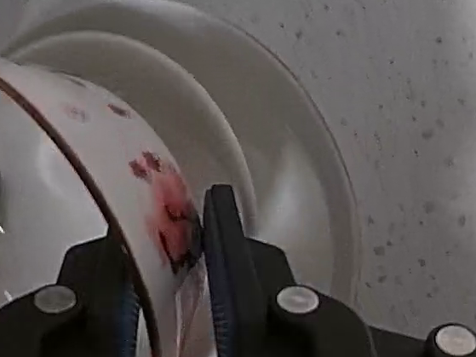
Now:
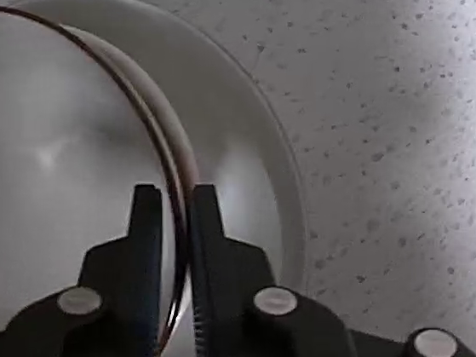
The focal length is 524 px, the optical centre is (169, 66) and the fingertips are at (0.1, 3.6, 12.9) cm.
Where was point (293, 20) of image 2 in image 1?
[328, 2]
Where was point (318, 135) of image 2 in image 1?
[366, 117]
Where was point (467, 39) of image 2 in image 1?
out of view
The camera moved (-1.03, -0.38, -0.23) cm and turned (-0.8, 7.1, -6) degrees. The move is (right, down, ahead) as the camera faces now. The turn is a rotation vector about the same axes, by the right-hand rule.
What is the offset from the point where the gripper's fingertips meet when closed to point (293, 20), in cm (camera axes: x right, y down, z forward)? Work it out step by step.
In image 1: (328, 2)
Lens distortion: too large to triangulate
Estimated depth: about 21.6 cm
Right of the camera = (x - centre x) * depth / focal length = (293 - 169) * 21.6 / 524 = 5.1 cm
Down from the camera = (y - centre y) * depth / focal length = (20 - 66) * 21.6 / 524 = -1.9 cm
From the fingertips = (right, down, depth) - fingertips = (5.1, -1.9, 21.6) - (0.1, 3.6, 12.9) = (5.0, -5.5, 8.7) cm
If I closed now, would that point be between the fingertips? no
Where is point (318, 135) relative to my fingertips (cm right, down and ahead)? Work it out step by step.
In image 1: (366, 117)
Lens distortion: too large to triangulate
Estimated depth: about 20.4 cm
Right of the camera: about 6.0 cm
Down from the camera: about 2.8 cm
From the fingertips = (right, down, depth) - fingertips = (6.0, 2.8, 20.4) - (0.1, 3.6, 12.9) = (5.9, -0.8, 7.5) cm
If I closed now, would that point be between the fingertips? no
